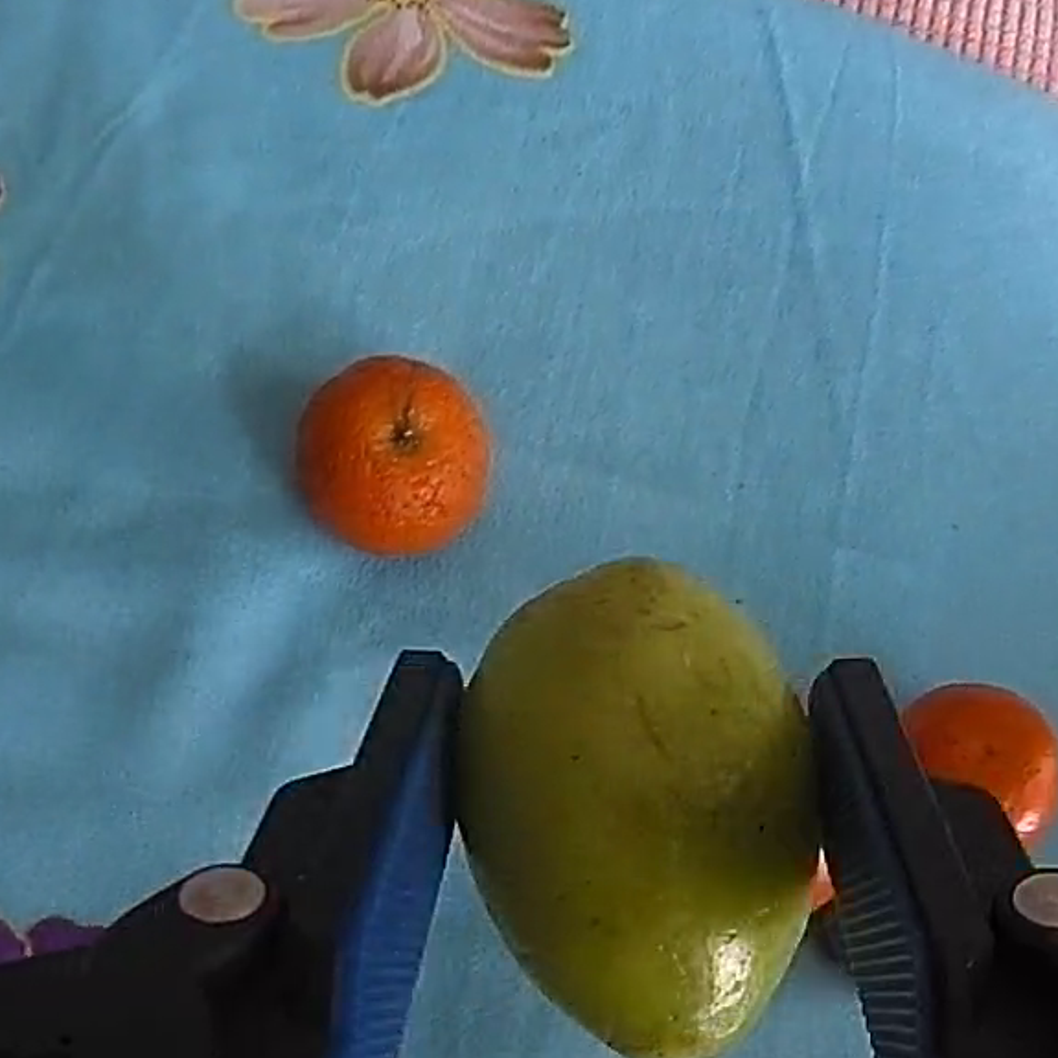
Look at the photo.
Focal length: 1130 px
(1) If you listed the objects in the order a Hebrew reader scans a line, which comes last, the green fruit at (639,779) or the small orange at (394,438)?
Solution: The small orange.
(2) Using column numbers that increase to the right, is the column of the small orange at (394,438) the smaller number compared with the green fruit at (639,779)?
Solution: Yes.
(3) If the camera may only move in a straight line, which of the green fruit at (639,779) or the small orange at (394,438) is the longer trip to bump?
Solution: The small orange.
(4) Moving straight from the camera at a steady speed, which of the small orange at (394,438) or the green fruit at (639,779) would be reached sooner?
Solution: The green fruit.
